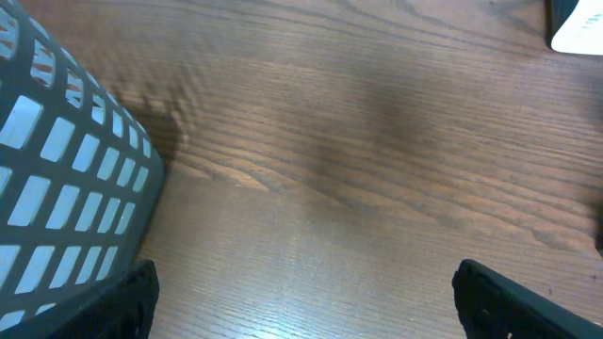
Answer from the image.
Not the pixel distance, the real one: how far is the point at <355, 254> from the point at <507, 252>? 0.132 m
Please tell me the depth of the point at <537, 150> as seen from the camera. 0.290 m
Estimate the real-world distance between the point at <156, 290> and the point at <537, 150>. 0.337 m
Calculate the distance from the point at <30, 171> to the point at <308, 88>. 0.246 m
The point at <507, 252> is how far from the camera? 0.266 m
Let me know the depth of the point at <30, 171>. 0.156 m
